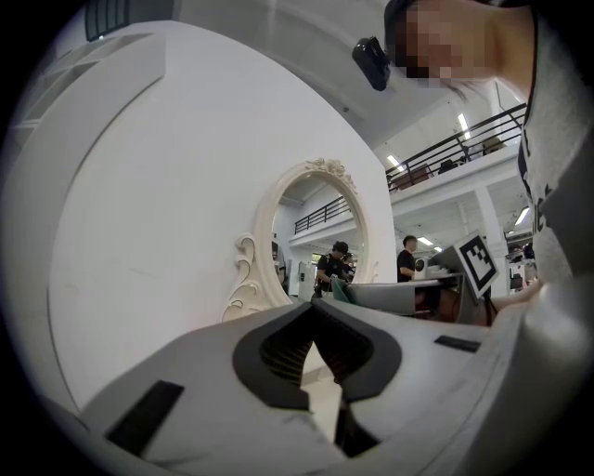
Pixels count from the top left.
Prompt: Where along the depth axis is the spot at 261,157, counting from the camera?
Response: 47.9cm

Prompt: What is the distance between the spot at 263,191 and the spot at 388,245, measured point to point?
Response: 82.0cm

Prompt: closest to cam between the spot at 388,245 and the spot at 277,272?
Response: The spot at 277,272

Prompt: what is distance of the spot at 381,241 to the camera
Response: 77.9cm

Prompt: Tell me how far into the scene the spot at 269,214 sits, measured from the camera.
Response: 41.7cm

Prompt: Tell me: the spot at 202,243 or the spot at 263,191, which is nearer the camera?
Response: The spot at 202,243

